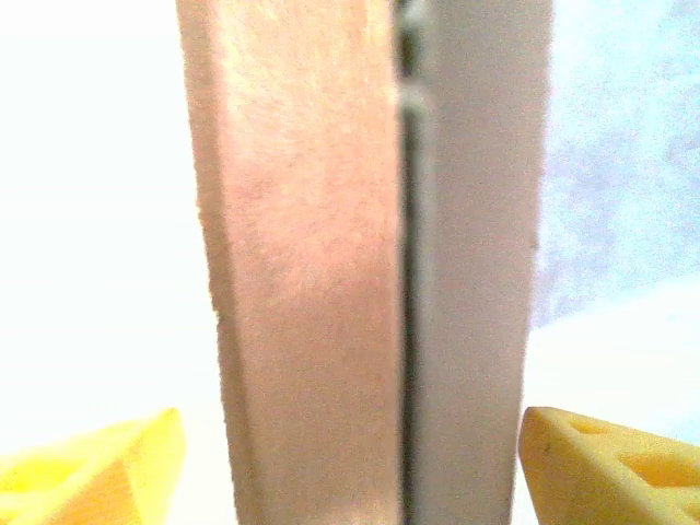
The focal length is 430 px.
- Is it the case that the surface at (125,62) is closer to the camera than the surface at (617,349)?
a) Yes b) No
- a
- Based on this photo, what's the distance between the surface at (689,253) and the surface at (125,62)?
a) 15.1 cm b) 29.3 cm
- b
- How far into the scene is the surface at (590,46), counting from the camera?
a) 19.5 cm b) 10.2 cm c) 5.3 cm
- a
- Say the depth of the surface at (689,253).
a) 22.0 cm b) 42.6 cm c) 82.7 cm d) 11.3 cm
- a
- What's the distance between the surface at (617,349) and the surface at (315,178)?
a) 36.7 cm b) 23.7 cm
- b
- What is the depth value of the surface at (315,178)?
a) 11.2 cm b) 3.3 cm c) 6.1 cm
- c
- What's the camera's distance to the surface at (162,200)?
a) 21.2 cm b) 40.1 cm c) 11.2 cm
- a
